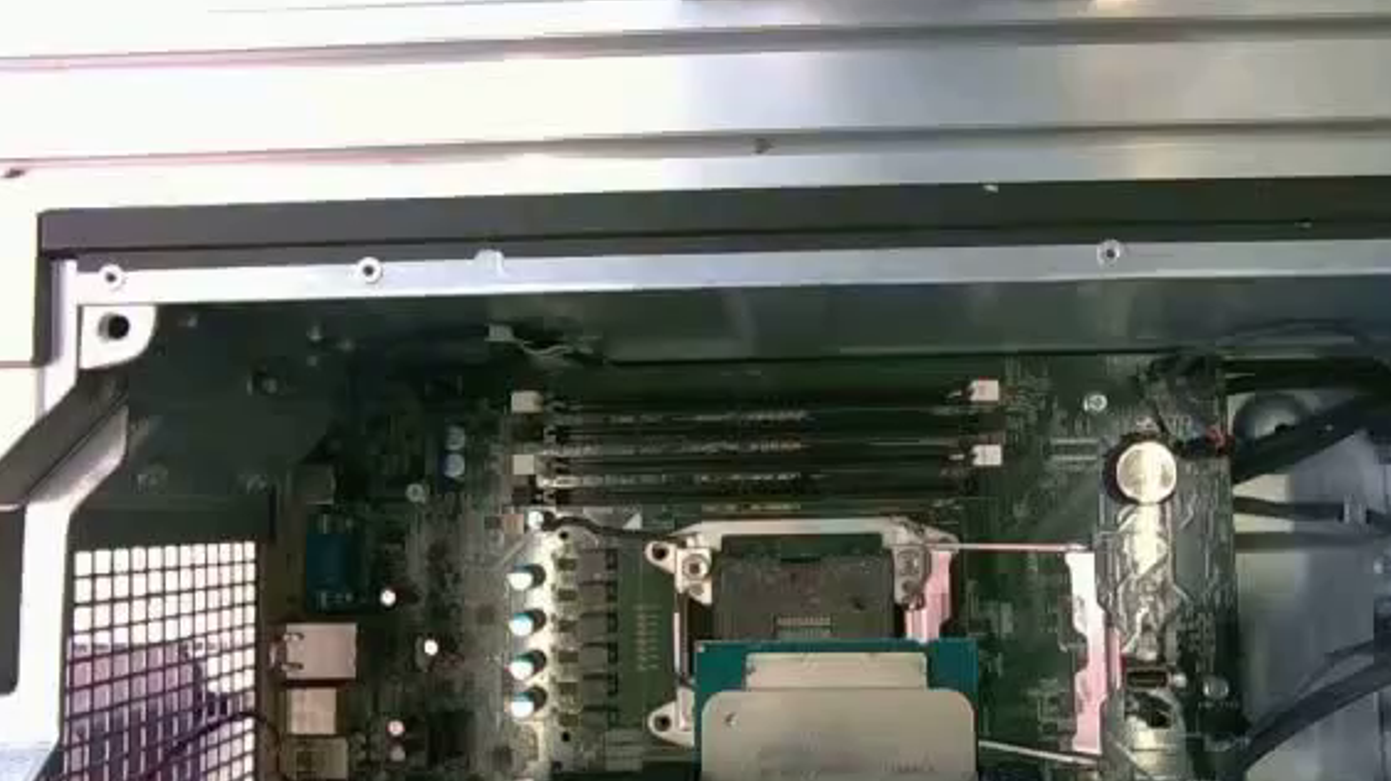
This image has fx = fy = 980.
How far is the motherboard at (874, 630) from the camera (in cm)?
30.9
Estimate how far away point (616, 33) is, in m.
0.187
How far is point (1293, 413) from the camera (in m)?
0.341
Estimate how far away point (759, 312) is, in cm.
26.6
